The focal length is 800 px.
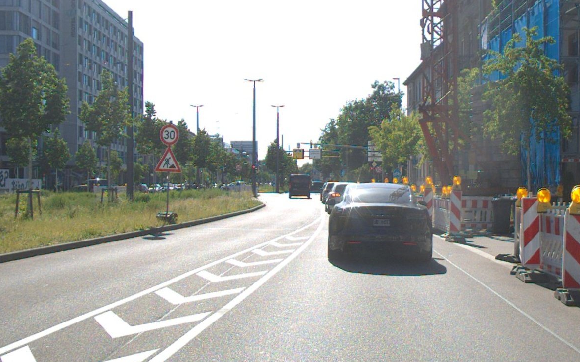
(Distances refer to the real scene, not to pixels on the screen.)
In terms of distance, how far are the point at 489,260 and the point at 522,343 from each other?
27.2 ft

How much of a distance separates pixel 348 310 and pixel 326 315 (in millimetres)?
384

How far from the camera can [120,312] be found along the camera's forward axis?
9.28 meters

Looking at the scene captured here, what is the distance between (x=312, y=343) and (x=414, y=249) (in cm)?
689

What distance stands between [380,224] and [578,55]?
21.9 meters

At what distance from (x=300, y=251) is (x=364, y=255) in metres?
2.87

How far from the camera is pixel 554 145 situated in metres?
30.5

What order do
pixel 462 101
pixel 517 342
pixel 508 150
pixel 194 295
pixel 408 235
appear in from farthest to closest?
pixel 462 101, pixel 508 150, pixel 408 235, pixel 194 295, pixel 517 342

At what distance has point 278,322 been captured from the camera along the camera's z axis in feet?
28.7

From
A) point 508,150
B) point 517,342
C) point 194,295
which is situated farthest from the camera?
point 508,150

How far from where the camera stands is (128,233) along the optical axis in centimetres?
2022

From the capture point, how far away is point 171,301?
32.9 feet

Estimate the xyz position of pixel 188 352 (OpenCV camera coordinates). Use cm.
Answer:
(-90, 145, 719)

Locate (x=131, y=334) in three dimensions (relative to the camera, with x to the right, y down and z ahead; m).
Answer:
(-1.55, 1.44, 8.03)

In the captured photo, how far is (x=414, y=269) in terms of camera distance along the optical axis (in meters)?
13.8

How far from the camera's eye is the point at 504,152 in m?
27.5

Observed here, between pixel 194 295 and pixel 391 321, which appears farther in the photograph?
pixel 194 295

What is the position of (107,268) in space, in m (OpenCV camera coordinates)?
(-3.00, 1.38, 13.48)

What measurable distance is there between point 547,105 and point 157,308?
64.7ft

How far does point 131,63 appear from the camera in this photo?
1638 inches

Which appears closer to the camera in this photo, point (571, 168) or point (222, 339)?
point (222, 339)

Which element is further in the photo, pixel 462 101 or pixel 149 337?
pixel 462 101

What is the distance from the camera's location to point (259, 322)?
858 centimetres
